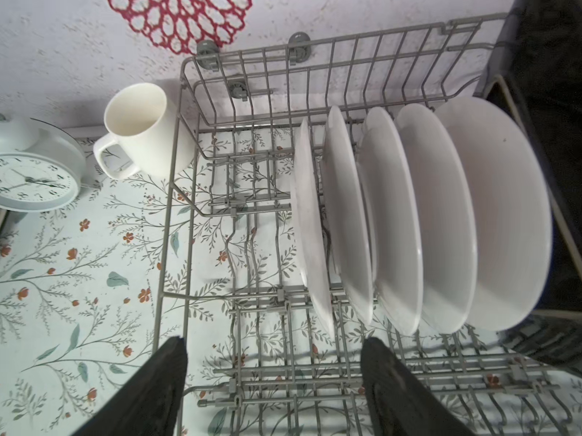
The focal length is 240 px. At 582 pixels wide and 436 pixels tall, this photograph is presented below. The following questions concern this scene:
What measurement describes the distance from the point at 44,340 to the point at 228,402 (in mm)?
247

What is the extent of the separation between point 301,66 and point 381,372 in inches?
14.39

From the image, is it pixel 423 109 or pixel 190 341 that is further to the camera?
pixel 190 341

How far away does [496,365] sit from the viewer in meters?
0.281

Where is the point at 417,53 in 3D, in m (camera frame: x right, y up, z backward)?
(0.169, 0.208, -0.341)

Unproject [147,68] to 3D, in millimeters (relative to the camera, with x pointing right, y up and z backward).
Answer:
(-212, 204, -340)

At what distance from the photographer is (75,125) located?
0.420m

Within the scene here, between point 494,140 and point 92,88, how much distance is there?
1.658 ft

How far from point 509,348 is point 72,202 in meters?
0.589

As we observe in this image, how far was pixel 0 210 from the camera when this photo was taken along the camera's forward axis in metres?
0.317

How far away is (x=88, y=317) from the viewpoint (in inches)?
11.62

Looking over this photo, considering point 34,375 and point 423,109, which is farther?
point 34,375

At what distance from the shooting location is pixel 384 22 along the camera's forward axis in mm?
310

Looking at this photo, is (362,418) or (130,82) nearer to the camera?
(362,418)

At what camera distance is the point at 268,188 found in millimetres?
338

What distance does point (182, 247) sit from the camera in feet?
1.059

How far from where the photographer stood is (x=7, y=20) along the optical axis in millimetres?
268
